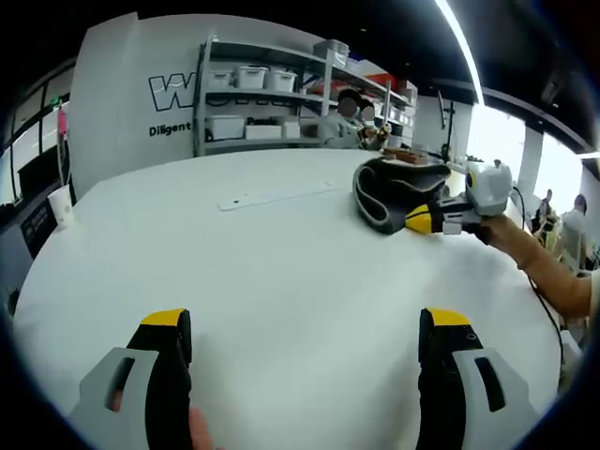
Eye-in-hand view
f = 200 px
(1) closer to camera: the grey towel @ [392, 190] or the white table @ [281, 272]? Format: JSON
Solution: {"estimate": "white table"}
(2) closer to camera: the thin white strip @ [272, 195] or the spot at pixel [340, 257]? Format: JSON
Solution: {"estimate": "spot at pixel [340, 257]"}
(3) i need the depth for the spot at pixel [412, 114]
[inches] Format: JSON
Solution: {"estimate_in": 153.3}
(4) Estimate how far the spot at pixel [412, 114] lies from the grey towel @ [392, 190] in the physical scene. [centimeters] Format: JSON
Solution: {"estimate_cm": 511.4}
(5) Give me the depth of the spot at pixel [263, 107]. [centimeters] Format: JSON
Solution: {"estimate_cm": 235.9}
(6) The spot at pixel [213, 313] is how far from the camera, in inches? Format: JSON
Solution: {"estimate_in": 5.5}
